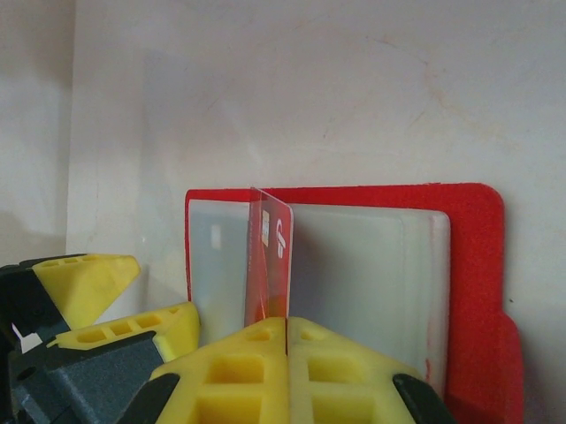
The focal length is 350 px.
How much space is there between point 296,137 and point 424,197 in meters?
0.06

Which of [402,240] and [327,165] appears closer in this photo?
[402,240]

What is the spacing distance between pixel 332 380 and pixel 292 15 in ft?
0.44

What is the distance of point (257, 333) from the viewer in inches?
3.24

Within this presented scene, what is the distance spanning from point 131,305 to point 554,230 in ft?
0.96

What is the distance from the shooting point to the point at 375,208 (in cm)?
10.5

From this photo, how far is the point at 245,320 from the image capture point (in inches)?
5.67

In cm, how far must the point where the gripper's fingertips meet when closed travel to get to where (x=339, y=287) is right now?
2.7

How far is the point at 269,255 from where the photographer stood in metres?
0.12

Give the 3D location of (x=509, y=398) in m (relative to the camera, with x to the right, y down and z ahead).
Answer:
(0.050, 0.041, 0.076)

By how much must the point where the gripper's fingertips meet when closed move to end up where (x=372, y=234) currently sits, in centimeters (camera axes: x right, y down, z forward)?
(2.6, -2.7, 1.0)

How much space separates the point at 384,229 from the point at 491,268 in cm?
2.9

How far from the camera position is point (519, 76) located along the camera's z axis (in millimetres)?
79

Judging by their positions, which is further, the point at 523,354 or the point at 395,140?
the point at 395,140

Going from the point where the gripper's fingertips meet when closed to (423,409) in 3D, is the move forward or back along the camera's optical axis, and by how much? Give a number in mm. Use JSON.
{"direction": "back", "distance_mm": 39}

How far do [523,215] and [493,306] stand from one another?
2.2cm

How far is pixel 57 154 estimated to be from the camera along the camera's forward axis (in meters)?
0.57

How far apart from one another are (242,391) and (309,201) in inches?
3.09

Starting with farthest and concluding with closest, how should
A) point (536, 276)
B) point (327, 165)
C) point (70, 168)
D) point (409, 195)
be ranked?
point (70, 168)
point (327, 165)
point (409, 195)
point (536, 276)

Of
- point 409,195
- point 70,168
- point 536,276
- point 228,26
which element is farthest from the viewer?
point 70,168

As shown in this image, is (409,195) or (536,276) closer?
(536,276)

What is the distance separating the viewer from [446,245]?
0.09 m

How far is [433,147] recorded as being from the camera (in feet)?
0.31

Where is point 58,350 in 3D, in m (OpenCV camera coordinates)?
(-0.084, 0.052, 0.130)

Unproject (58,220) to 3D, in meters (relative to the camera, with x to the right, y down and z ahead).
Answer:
(-0.376, 0.014, 0.583)

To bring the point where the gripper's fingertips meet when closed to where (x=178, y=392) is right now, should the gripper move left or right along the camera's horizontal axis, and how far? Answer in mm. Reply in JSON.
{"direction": "left", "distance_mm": 19}

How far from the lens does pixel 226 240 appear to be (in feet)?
0.51
